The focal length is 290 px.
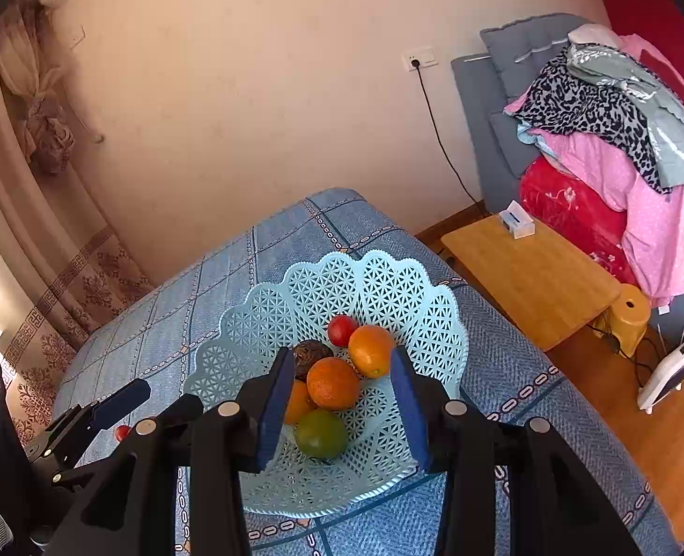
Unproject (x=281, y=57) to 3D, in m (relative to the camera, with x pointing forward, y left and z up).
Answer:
(0.875, 0.237, 0.869)

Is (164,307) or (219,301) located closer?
(219,301)

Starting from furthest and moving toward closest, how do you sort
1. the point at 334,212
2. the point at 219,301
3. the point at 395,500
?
the point at 334,212 → the point at 219,301 → the point at 395,500

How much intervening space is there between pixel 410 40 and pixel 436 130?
0.47 m

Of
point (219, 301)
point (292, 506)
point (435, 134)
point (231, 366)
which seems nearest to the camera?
point (292, 506)

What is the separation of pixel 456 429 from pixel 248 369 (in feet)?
0.71

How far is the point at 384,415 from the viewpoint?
18.8cm

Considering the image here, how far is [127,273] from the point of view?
1.01 meters

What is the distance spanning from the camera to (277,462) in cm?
17.2

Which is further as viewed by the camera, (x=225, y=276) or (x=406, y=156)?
(x=406, y=156)

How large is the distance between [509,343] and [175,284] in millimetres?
585

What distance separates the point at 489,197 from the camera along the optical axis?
4.551 ft

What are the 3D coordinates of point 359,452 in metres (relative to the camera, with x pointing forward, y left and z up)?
(0.166, -0.012, -0.116)

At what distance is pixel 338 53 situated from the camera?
3.014 feet

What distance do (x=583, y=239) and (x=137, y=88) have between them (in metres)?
1.84

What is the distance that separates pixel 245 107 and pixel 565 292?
128.6 centimetres

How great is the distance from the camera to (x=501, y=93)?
1018mm

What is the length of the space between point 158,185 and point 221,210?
30.7 centimetres

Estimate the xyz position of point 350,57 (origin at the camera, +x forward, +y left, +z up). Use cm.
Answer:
(94.0, -3.7, 91.5)

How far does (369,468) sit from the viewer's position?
0.470 feet

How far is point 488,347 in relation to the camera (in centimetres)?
19.6

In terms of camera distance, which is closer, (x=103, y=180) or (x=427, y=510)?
(x=427, y=510)

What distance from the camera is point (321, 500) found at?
0.12m
